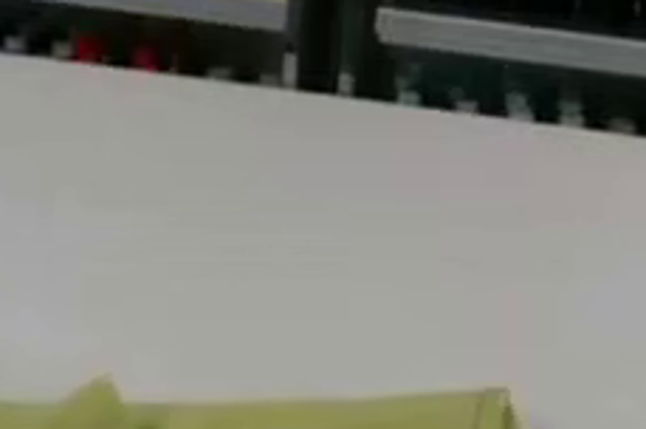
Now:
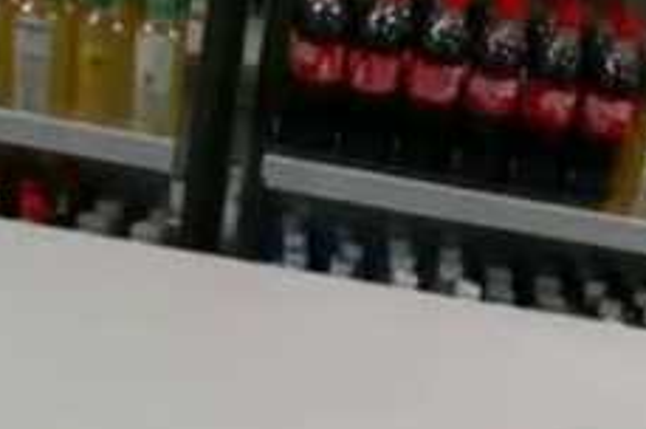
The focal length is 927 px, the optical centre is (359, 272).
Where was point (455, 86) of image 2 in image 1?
out of view
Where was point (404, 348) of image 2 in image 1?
[551, 181]
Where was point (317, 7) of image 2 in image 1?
out of view
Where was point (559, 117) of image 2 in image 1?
out of view
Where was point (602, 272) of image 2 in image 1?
out of view
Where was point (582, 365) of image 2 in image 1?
out of view
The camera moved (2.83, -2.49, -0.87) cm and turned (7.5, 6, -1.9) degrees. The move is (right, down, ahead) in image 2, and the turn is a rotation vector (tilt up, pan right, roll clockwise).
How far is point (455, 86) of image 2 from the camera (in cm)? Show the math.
Same point in image 1: out of view, so can't triangulate
Depth ≈ 111.3 cm
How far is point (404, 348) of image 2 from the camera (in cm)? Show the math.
Same point in image 1: (551, 181)
Lens distortion: small
Without the rotation = (551, 181) rotated by (-7.5, -6, 1.9) degrees = (452, 308)
Disparity in x = 452 − 404 = 48 px
Pixels from centre = 452 − 359 = 93 px
Depth = (focal length × move right − pixels from centre × move ahead) / disparity = (927 × 2.83 − 93 × (-0.87)) / 48 = (2623.41 − (-80.91)) / 48 = 2704.32 / 48 = 56.3 cm
